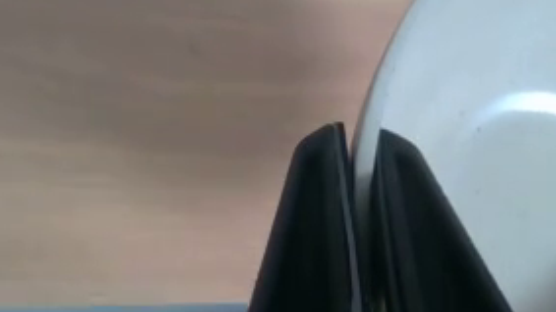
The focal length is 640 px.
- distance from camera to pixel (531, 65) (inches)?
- 6.0 in
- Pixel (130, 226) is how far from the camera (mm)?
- 244 mm
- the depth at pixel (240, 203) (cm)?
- 25.7 cm
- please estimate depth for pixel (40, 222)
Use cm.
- 23.7 cm
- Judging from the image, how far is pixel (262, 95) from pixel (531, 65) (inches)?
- 5.5 in
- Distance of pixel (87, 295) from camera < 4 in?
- no
